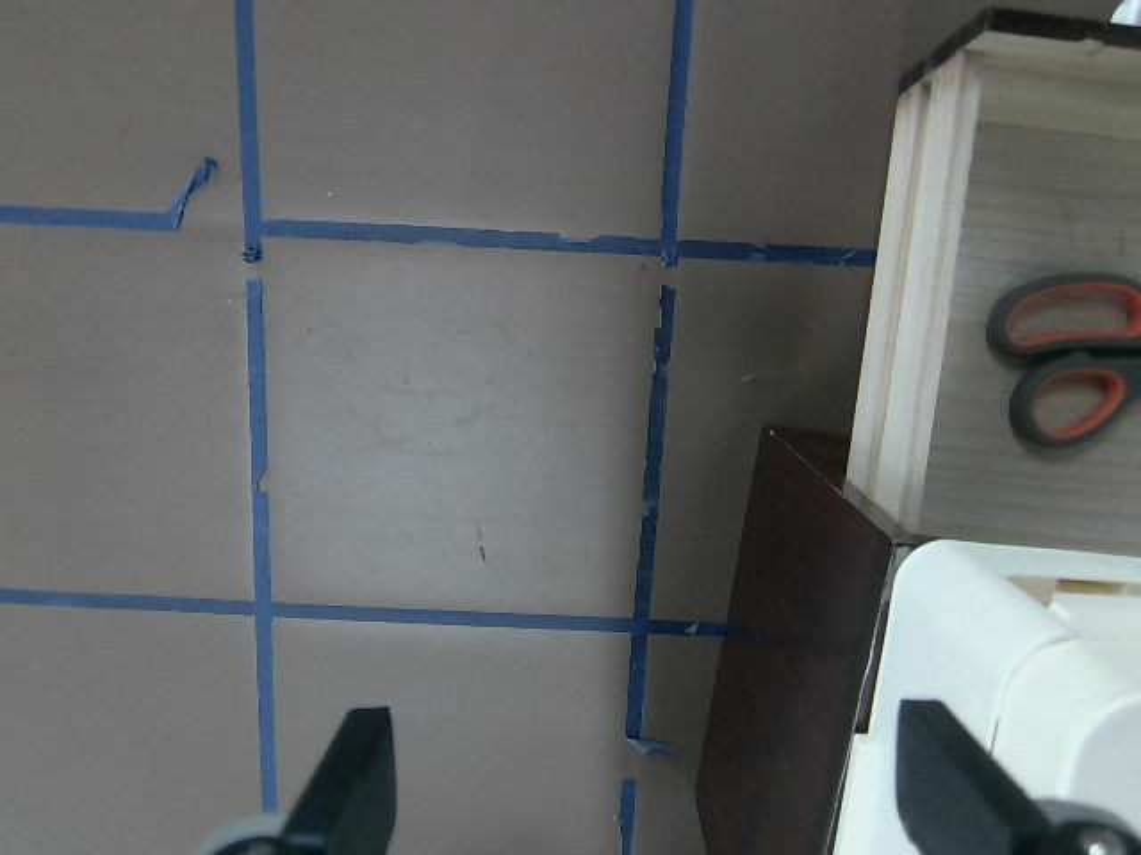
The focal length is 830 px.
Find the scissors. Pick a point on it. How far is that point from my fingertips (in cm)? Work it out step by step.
Where the fingertips would meet: at (639, 726), depth ≈ 16.0 cm
Scissors: at (1088, 351), depth ≈ 36.9 cm
Ahead = object depth - fingertip depth = 36.9 - 16.0 = 20.9 cm
Right of the fingertips ≈ 21.7 cm
Down from the fingertips ≈ -9.3 cm
Distance = sqrt(ahead^2 + right^2 + down^2) = sqrt(20.9^2 + 21.7^2 + (-9.3)^2) = 31.5 cm
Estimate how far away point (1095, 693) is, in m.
0.202
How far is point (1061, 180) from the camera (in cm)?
36.4
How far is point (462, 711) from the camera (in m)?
0.539
